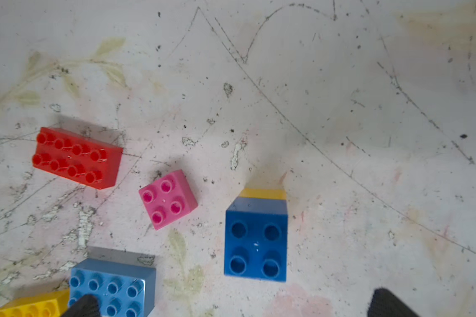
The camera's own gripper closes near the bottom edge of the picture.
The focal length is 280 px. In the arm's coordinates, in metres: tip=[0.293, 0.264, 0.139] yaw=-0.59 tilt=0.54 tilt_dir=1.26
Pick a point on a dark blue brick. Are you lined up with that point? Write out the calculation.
Dark blue brick: pixel (256, 222)
Where the gripper would land: (247, 262)
Offset right in the picture ≈ 0.004 m
Offset up in the picture ≈ 0.019 m
Picture right, in the arm's axes = (cos(yaw), sin(yaw)) = (cos(-0.59), sin(-0.59)) = (0.831, -0.556)
Picture up, in the arm's axes = (-sin(yaw), cos(yaw)) = (0.556, 0.831)
Move = offset right × picture right + offset up × picture up = 0.004 × (0.831, -0.556) + 0.019 × (0.556, 0.831) = (0.014, 0.014) m
Goal = tip + move = (0.293, 0.264) + (0.014, 0.014) = (0.307, 0.278) m
Distance to move = √(0.014² + 0.014²) = 0.01980 m
Lined up (within 0.02 m)? 0.01980 < 0.02, so yes
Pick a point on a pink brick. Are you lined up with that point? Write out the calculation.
Pink brick: pixel (170, 201)
Where the gripper would land: (247, 262)
Offset right in the picture ≈ -0.065 m
Offset up in the picture ≈ 0.019 m
Picture right, in the arm's axes = (cos(yaw), sin(yaw)) = (cos(-0.59), sin(-0.59)) = (0.831, -0.556)
Picture up, in the arm's axes = (-sin(yaw), cos(yaw)) = (0.556, 0.831)
Move = offset right × picture right + offset up × picture up = -0.065 × (0.831, -0.556) + 0.019 × (0.556, 0.831) = (-0.043, 0.052) m
Goal = tip + move = (0.293, 0.264) + (-0.043, 0.052) = (0.250, 0.316) m
Distance to move = √((-0.043)² + 0.052²) = 0.067 m
Lined up (within 0.02 m)? 0.067 ≥ 0.02, so no
